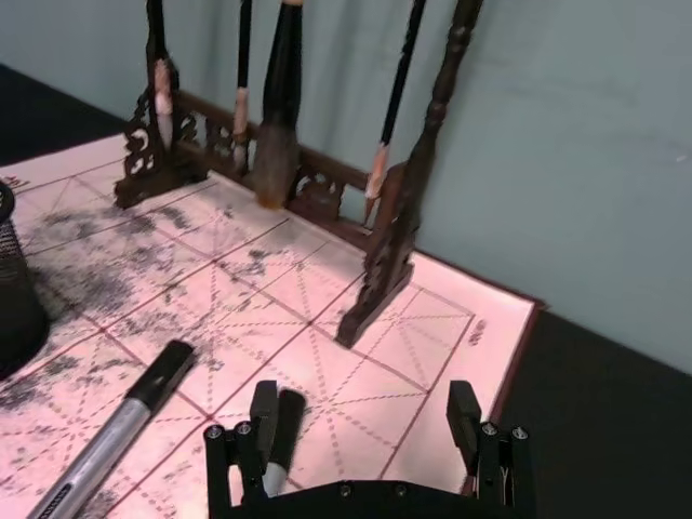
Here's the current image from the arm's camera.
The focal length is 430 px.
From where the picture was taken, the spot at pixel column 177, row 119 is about 37.1 cm away.
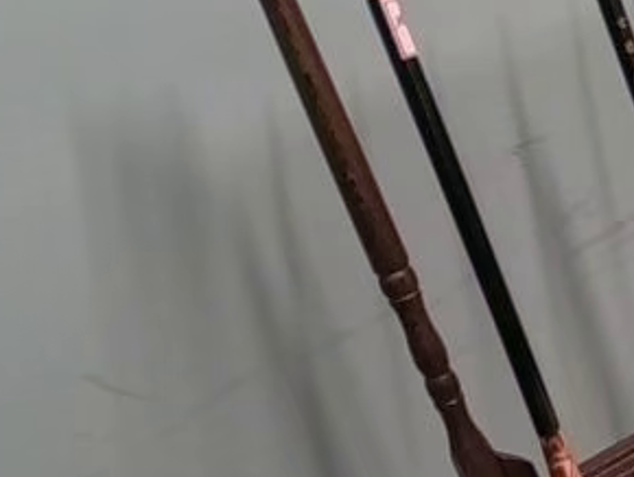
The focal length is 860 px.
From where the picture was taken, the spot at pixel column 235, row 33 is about 50.8 cm away.
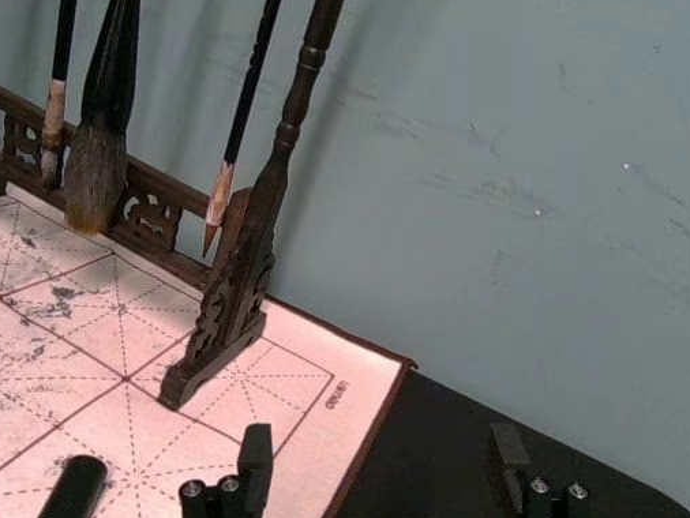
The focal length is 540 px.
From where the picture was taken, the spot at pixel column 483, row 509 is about 31.5 cm away.
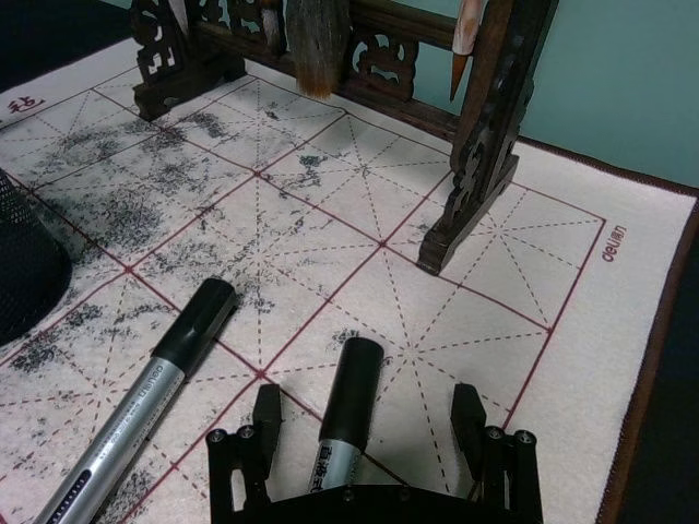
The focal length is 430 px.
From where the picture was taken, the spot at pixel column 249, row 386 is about 19.2 cm away.
